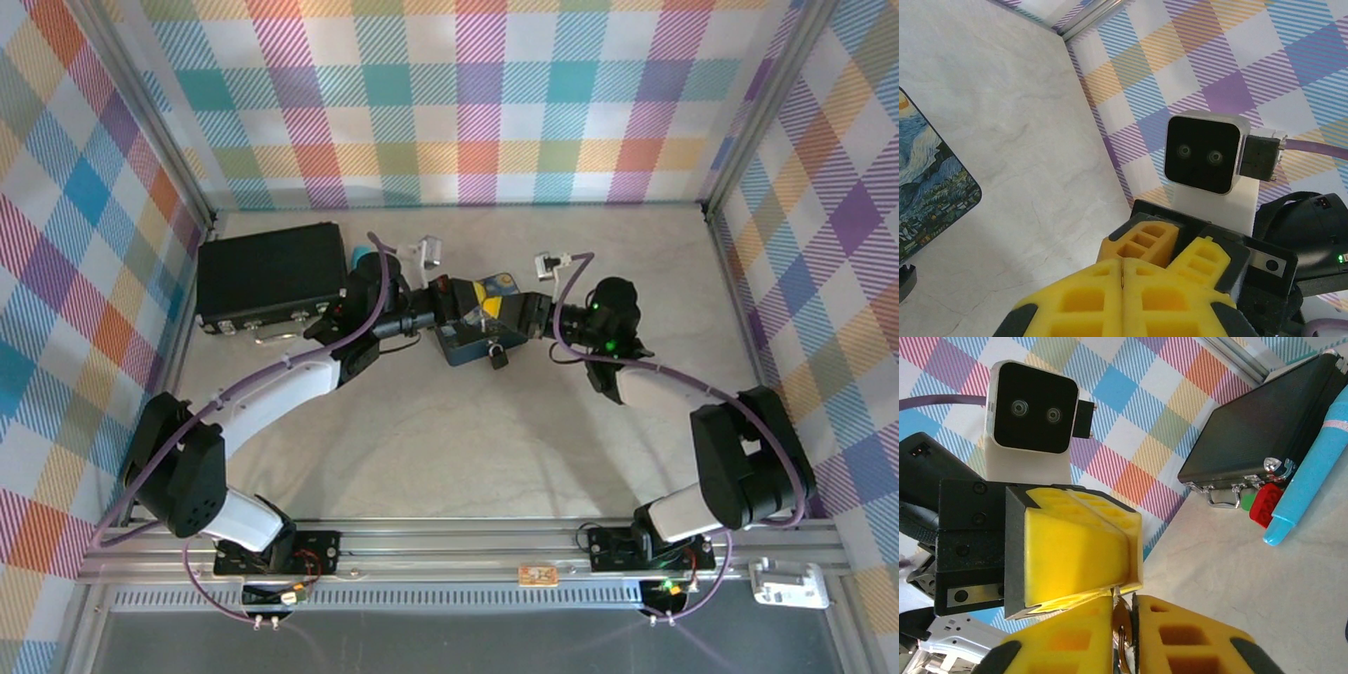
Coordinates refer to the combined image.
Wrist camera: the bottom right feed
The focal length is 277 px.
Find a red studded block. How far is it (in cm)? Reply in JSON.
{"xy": [1264, 505], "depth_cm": 39.6}
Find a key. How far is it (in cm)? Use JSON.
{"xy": [1120, 635], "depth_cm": 8.6}
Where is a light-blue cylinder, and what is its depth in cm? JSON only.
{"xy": [1313, 463], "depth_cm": 34.9}
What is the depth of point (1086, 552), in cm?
8.9
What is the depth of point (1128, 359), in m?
0.69
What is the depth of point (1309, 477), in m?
0.35
